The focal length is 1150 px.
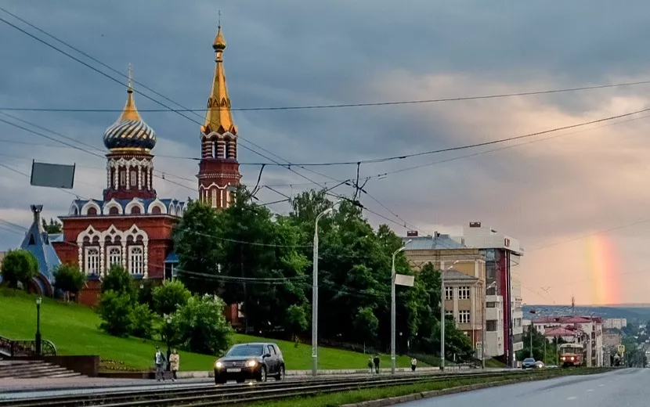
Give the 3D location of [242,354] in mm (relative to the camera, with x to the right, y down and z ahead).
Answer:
(-2850, 5200, 39656)

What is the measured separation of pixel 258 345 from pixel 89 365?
15520 millimetres

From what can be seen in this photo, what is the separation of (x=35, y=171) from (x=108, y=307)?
47196mm

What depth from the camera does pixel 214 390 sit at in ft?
106

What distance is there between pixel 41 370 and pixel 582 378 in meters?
25.5

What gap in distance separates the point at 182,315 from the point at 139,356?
21.3ft

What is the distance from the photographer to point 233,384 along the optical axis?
123 ft

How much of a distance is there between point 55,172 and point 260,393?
781cm

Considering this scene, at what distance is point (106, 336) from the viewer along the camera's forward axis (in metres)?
72.5

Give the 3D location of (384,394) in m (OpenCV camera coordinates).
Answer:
(1.66, 5.36, 32.31)

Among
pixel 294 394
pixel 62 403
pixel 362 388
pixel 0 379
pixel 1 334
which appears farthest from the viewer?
pixel 1 334

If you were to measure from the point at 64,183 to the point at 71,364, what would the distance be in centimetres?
2678

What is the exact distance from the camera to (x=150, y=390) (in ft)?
110

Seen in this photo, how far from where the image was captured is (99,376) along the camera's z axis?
175 feet

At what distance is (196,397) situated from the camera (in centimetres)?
2853

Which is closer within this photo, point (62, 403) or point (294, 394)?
point (62, 403)

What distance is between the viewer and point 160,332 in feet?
240

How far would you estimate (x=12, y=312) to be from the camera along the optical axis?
79.8 m

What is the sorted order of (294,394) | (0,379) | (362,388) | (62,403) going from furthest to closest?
(0,379)
(362,388)
(294,394)
(62,403)

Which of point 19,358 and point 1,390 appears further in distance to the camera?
point 19,358

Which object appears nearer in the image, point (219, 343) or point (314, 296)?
point (314, 296)

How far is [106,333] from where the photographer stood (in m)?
73.8

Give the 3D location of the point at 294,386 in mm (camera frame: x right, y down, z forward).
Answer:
(-964, 5845, 36750)
